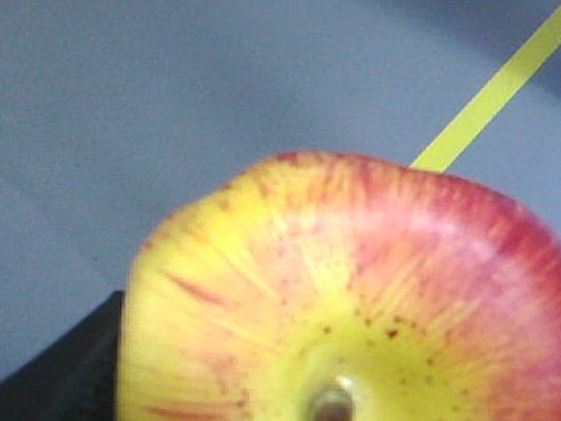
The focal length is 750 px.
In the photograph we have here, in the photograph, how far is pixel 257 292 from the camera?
96 millimetres

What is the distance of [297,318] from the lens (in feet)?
0.31

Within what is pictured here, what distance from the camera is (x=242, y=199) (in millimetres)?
101

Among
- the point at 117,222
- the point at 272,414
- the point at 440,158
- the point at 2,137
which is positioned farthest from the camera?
the point at 2,137

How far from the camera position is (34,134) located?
156.1cm

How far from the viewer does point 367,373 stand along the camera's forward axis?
0.10 meters

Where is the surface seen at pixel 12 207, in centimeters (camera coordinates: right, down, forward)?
(-50.0, -0.8, 148.3)

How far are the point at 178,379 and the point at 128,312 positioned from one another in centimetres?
1.2

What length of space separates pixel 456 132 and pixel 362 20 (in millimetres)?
338

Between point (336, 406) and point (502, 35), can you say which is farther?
point (502, 35)

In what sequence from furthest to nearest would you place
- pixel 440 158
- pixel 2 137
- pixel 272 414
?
pixel 2 137
pixel 440 158
pixel 272 414

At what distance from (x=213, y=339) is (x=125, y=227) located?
1.32 meters

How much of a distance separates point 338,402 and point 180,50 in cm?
152.5

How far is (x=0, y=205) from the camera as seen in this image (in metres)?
1.49

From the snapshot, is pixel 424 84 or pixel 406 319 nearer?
pixel 406 319

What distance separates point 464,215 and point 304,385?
30mm

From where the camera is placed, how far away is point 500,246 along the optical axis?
9.7 centimetres

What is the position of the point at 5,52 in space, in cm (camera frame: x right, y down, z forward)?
(-60.0, -34.9, 170.6)

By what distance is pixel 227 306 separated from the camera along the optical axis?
0.10m

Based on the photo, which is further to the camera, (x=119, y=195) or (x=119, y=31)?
(x=119, y=31)

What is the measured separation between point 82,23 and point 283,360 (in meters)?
1.70

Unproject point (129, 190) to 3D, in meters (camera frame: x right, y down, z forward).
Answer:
(-0.276, -0.038, 1.422)

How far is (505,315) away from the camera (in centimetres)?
9.4
